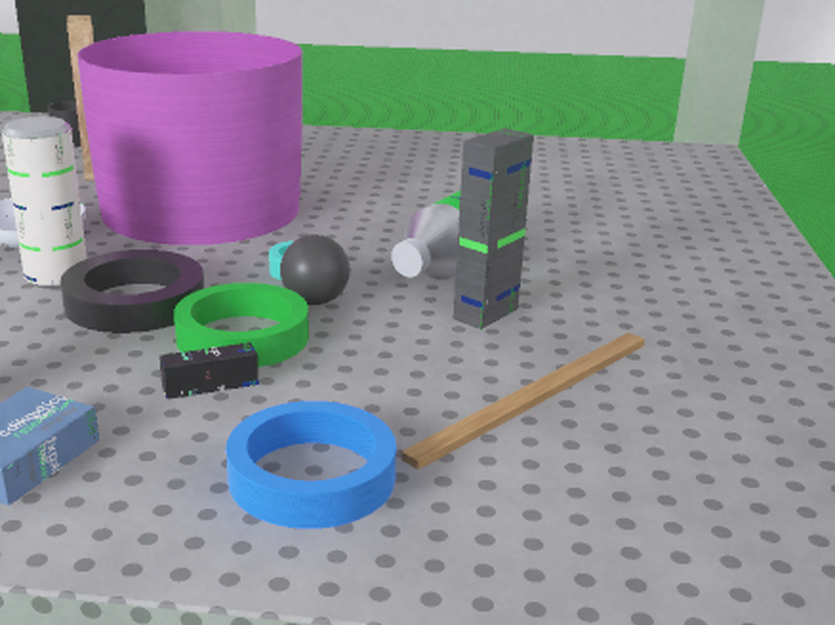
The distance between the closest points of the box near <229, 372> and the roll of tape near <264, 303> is 0.007 m.
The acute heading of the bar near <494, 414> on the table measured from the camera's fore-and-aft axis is 43°.
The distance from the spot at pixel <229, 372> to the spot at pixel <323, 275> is 0.137 m.
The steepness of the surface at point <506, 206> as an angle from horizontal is 90°.
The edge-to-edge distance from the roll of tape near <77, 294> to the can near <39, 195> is 0.008 m.
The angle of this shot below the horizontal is 25°.
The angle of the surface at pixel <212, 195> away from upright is 3°.
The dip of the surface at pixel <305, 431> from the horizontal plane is 90°.
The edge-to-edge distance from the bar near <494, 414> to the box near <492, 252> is 0.086 m.
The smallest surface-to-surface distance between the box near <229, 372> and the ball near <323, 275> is 0.101 m.
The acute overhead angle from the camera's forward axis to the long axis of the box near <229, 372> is 66°.
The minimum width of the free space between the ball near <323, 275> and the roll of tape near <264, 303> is 0.007 m.
